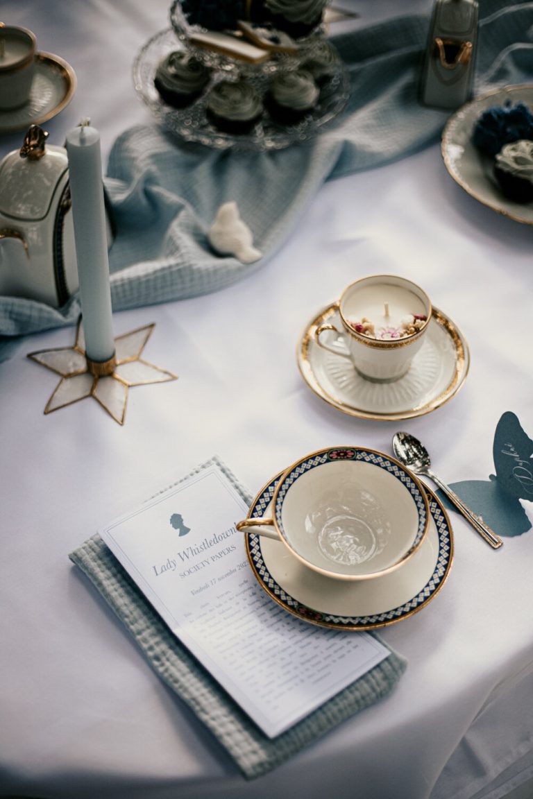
Estimate the camera's range to the paper with printed paragraph @ (x=231, y=605). No need to be exact. Don't use digits.
eight hundred fifty-eight millimetres
the light blue linen napkin @ (x=205, y=687) vs the star-shaped candle holder @ (x=101, y=383), which is further away
the star-shaped candle holder
Let me check the distance from the paper with printed paragraph @ (x=231, y=605) to the glass cake stand @ (x=196, y=109). No need to be exact. Don't use digits.
five hundred eighty-three millimetres
Measure how far the pale blue taper candle @ (x=90, y=241) and the star-shaped candle holder @ (x=101, y=383) are from each other. No need to be exact. Don't use digits.
one hundred sixty-one millimetres
distance camera the glass cake stand @ (x=196, y=109)
No need to be exact. Don't use digits.
one thousand two hundred thirty-five millimetres
The blue patterned saucer @ (x=344, y=594): more than 1000 millimetres from the lens or not?
no
how far away is point (x=436, y=164) from the camera in this shot
No need to be exact. Don't use digits.
one thousand two hundred twenty-nine millimetres
What depth does the camera see the pale blue taper candle @ (x=90, y=241) at? No need to be exact. Don't use digits.
eight hundred eighty-nine millimetres
